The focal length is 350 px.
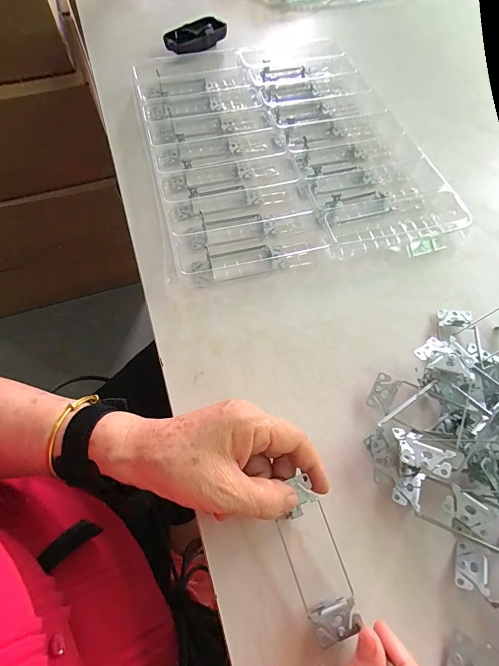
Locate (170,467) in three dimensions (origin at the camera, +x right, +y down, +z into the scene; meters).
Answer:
(-0.051, 0.087, 0.223)

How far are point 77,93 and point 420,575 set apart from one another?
0.94 meters

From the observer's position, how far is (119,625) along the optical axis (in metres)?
0.29

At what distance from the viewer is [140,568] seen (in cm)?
34.0

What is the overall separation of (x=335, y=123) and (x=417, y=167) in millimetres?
135

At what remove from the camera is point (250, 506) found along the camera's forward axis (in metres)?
0.23

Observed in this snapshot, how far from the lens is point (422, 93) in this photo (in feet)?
1.83

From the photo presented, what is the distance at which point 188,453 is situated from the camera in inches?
8.95

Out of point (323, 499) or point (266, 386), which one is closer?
point (323, 499)

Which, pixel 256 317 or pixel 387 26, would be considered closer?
pixel 256 317

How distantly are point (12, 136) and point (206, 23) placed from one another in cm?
50.6

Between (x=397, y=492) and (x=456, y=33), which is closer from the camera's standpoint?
(x=397, y=492)

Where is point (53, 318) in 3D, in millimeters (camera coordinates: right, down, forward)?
(-675, -51, 1187)

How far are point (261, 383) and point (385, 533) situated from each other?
0.15 m

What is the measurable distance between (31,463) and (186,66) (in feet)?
1.96

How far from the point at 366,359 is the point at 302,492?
0.14m

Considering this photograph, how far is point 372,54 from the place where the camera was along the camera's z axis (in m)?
0.58

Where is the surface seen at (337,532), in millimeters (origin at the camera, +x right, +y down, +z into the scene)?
(69, 156, 271)

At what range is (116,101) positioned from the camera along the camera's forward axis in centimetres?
51.4

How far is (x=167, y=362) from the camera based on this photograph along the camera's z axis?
33.4cm

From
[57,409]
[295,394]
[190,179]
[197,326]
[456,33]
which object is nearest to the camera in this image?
[57,409]

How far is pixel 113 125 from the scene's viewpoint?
0.49 meters

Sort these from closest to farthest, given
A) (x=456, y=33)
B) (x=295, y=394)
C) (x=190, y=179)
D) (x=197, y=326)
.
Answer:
1. (x=295, y=394)
2. (x=197, y=326)
3. (x=190, y=179)
4. (x=456, y=33)
